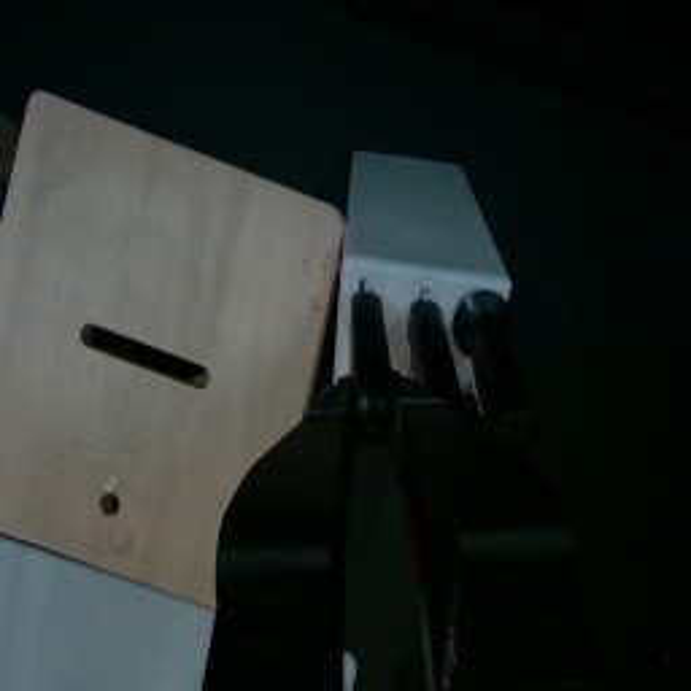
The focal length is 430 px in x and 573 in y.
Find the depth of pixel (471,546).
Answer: About 2.8 inches
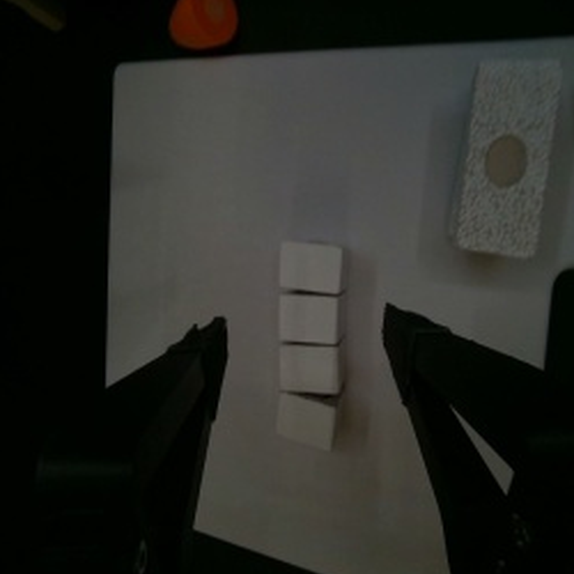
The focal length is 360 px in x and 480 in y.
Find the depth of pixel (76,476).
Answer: About 2.8 inches
